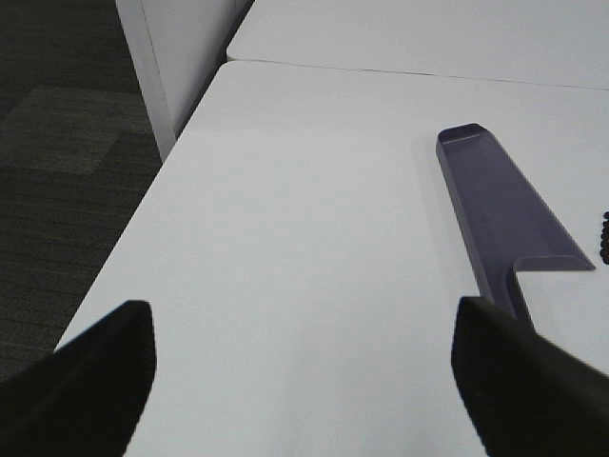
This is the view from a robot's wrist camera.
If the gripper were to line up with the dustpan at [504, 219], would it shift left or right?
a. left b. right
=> b
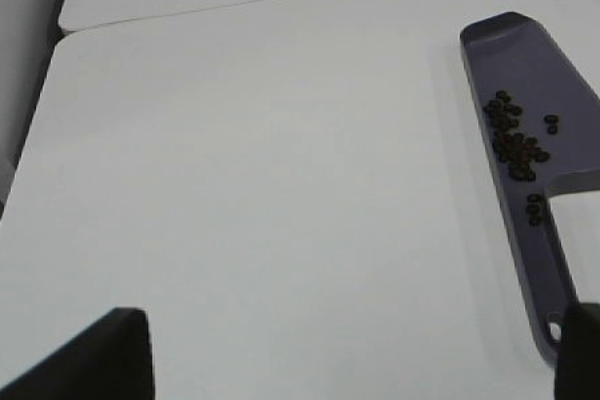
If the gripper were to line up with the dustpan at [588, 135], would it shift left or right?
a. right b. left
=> a
